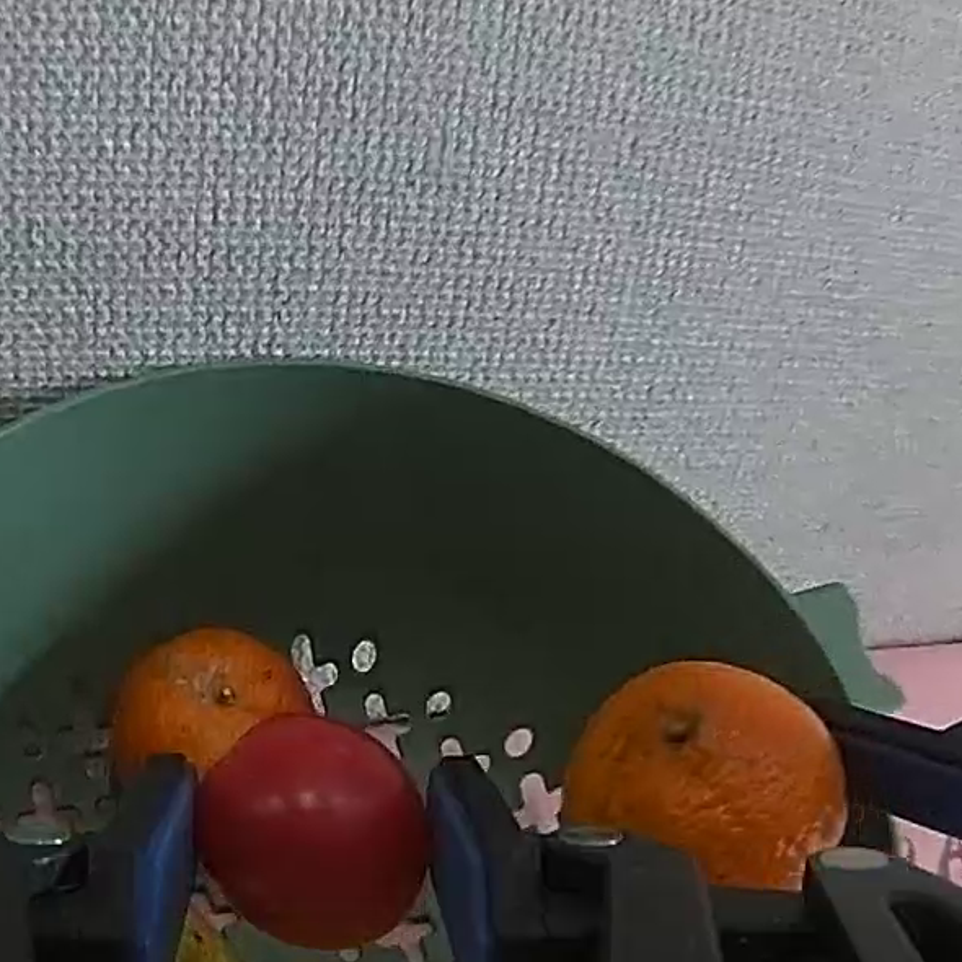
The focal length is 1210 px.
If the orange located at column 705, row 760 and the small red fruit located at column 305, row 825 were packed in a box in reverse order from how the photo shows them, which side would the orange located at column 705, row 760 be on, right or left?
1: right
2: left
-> 2
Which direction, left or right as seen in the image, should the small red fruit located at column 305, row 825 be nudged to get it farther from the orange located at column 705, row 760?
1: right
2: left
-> 2
